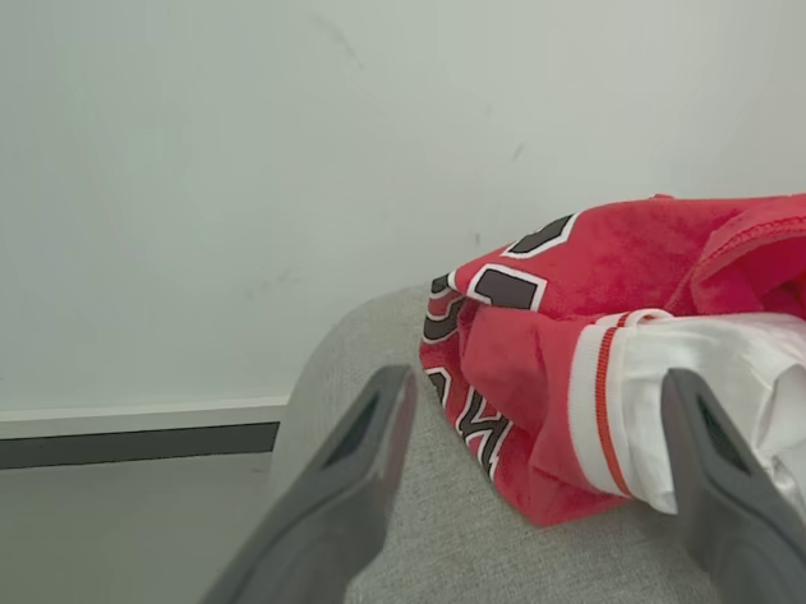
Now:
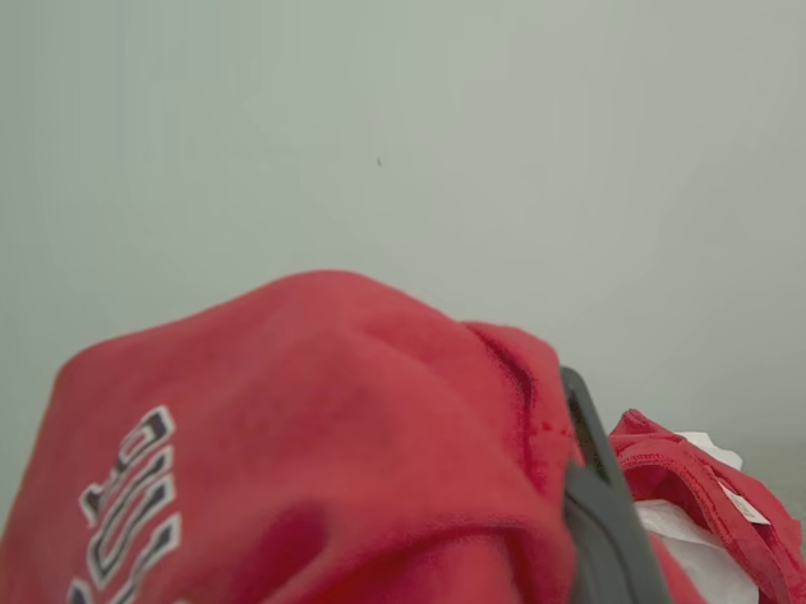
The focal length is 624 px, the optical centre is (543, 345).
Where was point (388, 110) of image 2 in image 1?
out of view
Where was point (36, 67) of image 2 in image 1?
out of view
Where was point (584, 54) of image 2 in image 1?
out of view
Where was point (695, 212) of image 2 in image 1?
out of view
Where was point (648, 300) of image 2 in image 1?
[663, 71]
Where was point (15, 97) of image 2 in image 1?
out of view
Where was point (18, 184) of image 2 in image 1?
out of view
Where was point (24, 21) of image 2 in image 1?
out of view
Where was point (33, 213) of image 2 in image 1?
out of view
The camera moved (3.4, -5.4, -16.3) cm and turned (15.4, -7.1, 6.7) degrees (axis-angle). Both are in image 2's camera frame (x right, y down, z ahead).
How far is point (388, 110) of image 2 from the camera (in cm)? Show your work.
Match in image 1: out of view, so can't triangulate
Estimated depth ≈ 63.7 cm
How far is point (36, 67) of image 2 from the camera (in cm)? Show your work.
Match in image 1: out of view, so can't triangulate
Estimated depth ≈ 55.7 cm
